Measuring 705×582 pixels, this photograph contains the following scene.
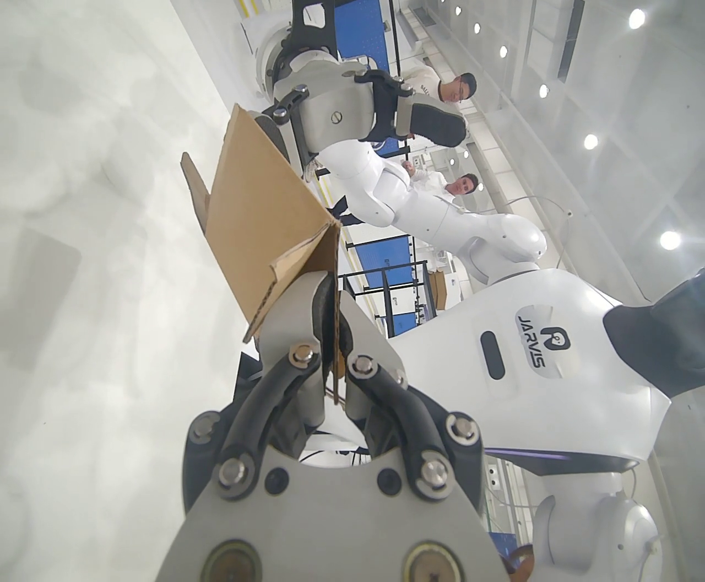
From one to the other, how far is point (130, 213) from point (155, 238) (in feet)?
0.129

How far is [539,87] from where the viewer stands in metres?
3.701

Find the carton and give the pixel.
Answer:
[258,214]

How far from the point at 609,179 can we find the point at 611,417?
4.518 metres

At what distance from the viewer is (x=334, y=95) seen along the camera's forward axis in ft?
0.569

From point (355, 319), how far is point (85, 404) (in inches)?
10.66

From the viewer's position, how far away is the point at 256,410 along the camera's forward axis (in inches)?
2.77

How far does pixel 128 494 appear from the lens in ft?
0.782

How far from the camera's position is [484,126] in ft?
16.802

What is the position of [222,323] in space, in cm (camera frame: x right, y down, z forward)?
(-18.7, 4.6, 43.1)

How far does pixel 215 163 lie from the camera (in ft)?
1.507

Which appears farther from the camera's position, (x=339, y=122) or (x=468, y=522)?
(x=339, y=122)

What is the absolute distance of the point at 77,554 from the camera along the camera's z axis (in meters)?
0.180

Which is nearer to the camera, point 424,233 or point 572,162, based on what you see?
point 424,233

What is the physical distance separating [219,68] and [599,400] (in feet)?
7.630

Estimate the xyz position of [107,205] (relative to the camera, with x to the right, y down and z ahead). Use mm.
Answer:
(-240, -94, 263)

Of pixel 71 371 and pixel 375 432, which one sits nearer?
pixel 375 432

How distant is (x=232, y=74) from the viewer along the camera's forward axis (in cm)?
174.0
